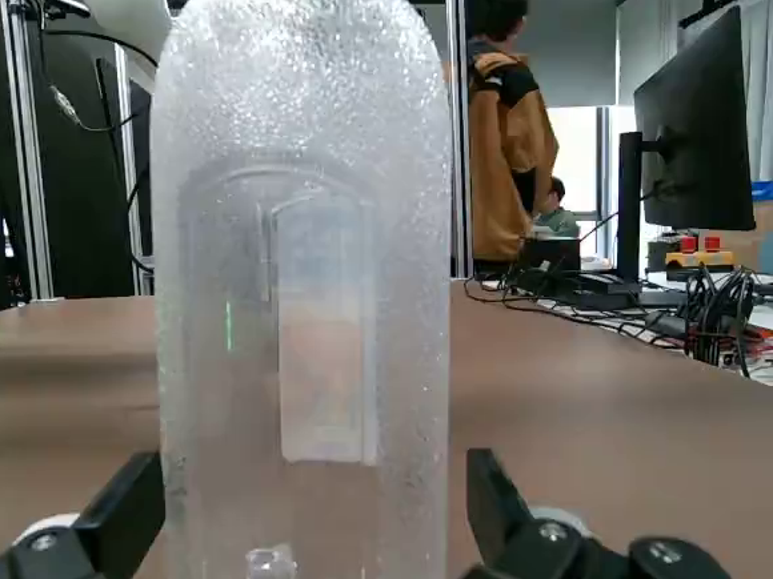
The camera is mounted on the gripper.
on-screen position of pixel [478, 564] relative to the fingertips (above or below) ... below
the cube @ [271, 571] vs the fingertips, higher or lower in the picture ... lower
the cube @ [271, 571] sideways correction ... left 1.1 centimetres
